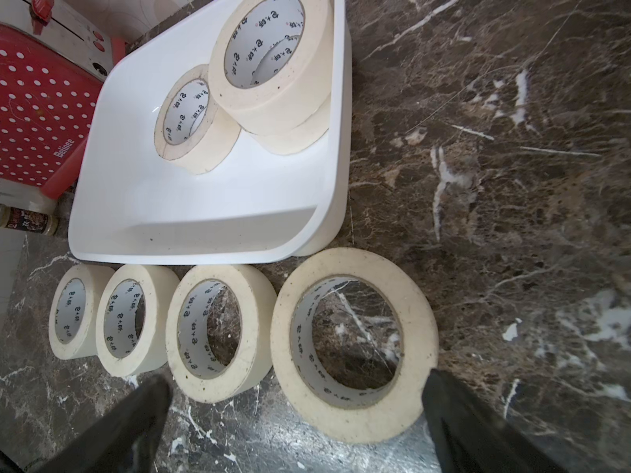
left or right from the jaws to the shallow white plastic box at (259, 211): left
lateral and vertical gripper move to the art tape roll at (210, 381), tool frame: left 0.08 m, down 0.12 m
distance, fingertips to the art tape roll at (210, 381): 0.17 m
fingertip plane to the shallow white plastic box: 0.20 m
